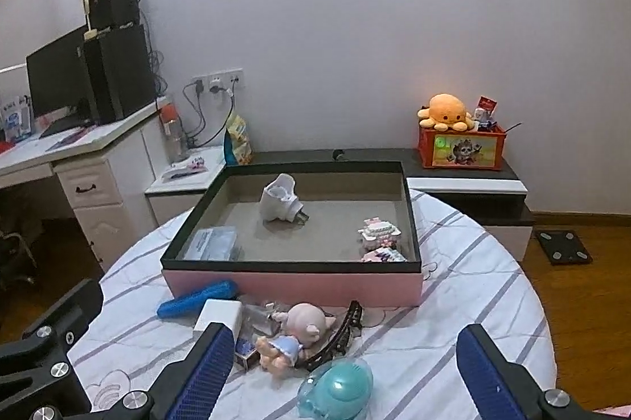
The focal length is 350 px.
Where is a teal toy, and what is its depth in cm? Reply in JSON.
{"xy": [336, 394], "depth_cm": 25.6}
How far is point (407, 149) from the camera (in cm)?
148.2
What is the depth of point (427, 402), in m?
0.267
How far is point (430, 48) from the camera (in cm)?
123.2
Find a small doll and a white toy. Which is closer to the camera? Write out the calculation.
Small doll: at (304, 324), depth ≈ 31.3 cm
White toy: at (380, 234), depth ≈ 41.5 cm
Compare the depths: 31.3 < 41.5
Closer: small doll
